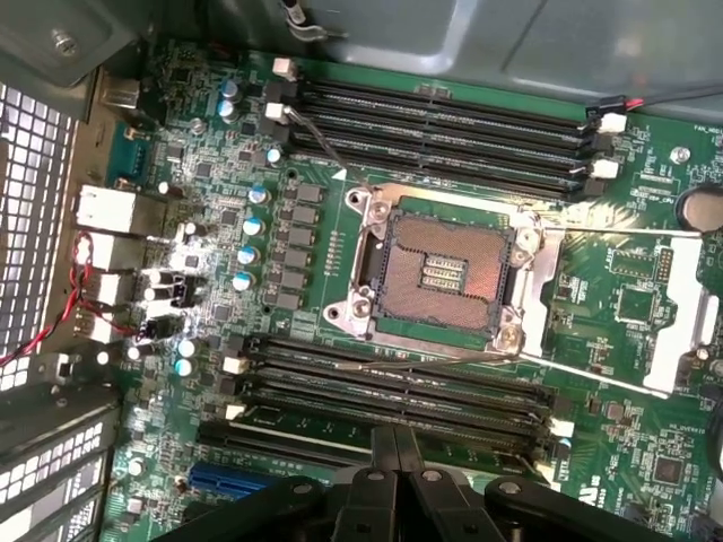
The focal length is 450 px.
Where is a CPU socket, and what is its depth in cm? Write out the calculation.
Location: (446, 272)
Endpoints: (384, 262), (504, 284)
Apparent size = sqrt((504 - 384)**2 + (284 - 262)**2) = 122 px
Real size ~ 5.7 cm
Depth = focal length * real size / apparent size = 450 * 5.7 / 122 = 21.0 cm
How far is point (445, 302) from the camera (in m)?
0.210
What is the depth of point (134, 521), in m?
0.218
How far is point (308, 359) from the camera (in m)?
0.214
